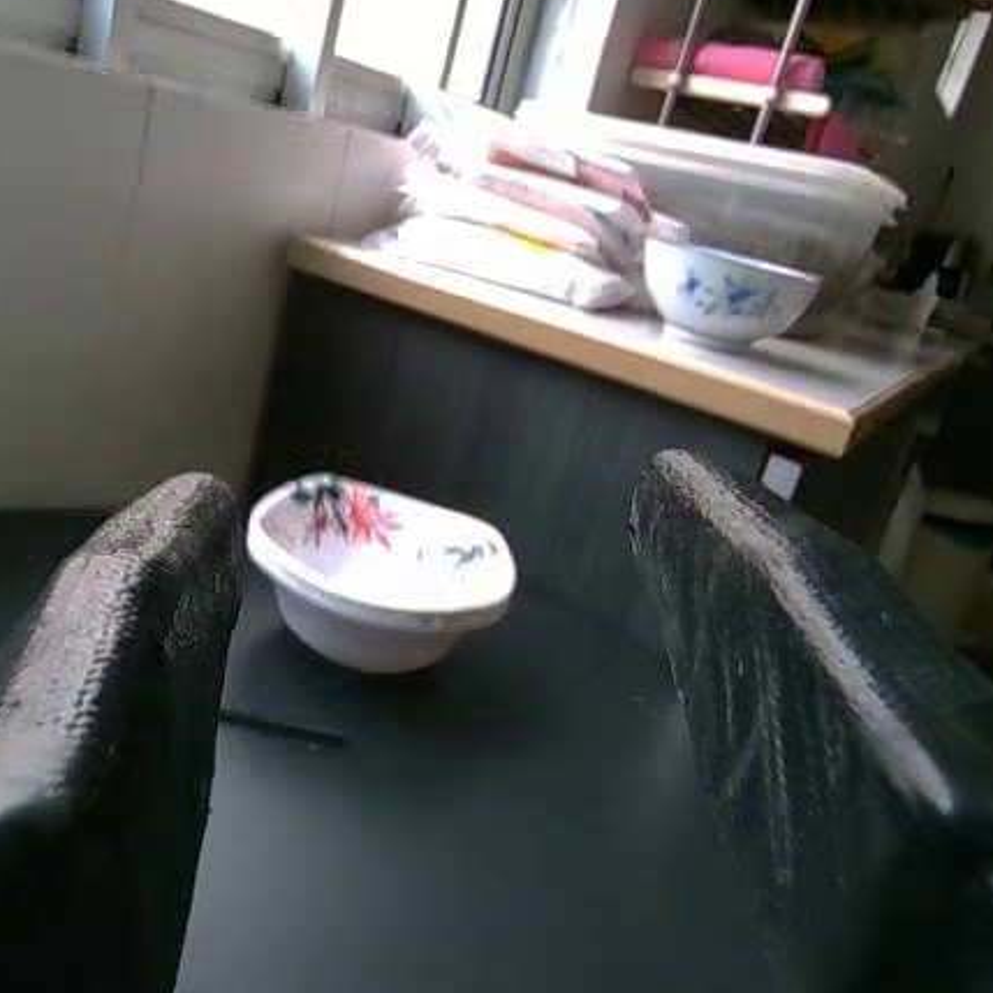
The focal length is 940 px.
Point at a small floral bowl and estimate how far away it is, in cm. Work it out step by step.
Pixel: (723, 299)
Endpoints: (647, 282), (800, 316)
Span in the image = sqrt((800 - 647)^2 + (316 - 282)^2) = 157 px
Physical span: about 10.1 cm
Distance from the camera = focal length * physical span / span in the image = 940 * 10.1 / 157 = 60.5 cm
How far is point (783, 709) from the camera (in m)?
0.070
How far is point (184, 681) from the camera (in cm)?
7.6
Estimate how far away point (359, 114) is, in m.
0.884
